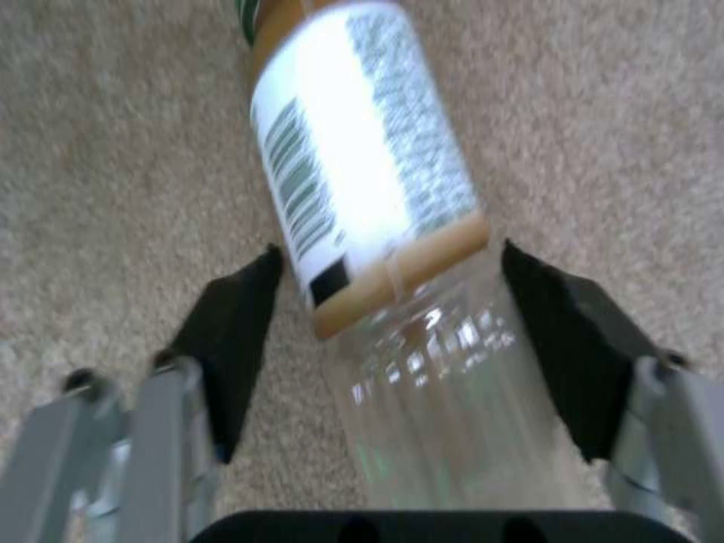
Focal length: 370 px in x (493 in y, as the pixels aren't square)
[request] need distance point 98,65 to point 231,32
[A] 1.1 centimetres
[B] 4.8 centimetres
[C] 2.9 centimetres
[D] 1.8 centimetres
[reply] [B]
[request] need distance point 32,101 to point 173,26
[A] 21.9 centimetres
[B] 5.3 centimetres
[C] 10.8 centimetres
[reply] [B]
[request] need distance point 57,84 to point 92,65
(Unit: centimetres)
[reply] 1.3 centimetres
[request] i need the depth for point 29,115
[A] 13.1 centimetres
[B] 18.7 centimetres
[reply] [A]
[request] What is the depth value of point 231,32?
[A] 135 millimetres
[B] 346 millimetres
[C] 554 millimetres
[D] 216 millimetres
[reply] [A]
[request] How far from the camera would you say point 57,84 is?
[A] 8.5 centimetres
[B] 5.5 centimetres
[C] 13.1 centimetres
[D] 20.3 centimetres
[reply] [C]
